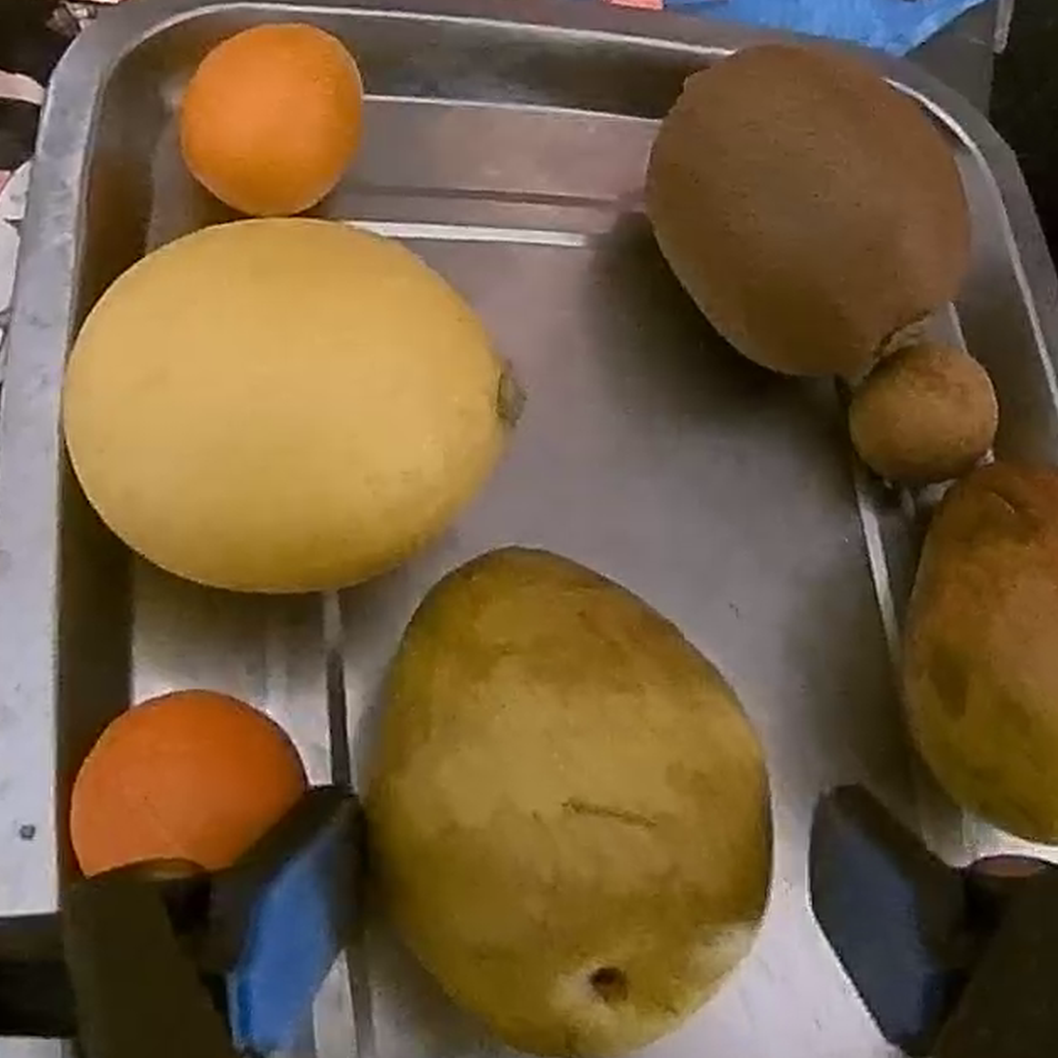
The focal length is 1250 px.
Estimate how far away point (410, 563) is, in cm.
20.1
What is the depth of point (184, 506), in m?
0.161
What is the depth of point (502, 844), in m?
0.140
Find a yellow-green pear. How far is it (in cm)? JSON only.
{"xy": [577, 797], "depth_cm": 14.1}
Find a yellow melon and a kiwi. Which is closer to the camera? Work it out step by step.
Yellow melon: pixel (283, 403), depth ≈ 15.8 cm
Kiwi: pixel (807, 201), depth ≈ 21.0 cm
Compare the depths: 15.8 < 21.0
Closer: yellow melon
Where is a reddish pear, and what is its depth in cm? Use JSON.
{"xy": [1057, 646], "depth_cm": 17.8}
